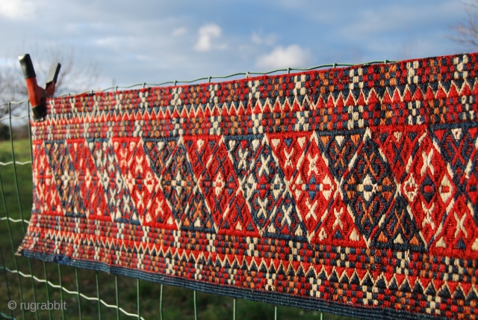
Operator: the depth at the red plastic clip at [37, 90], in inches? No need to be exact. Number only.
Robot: 38
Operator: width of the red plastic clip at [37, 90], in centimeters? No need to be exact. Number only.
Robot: 5
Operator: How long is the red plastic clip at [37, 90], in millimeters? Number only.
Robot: 105
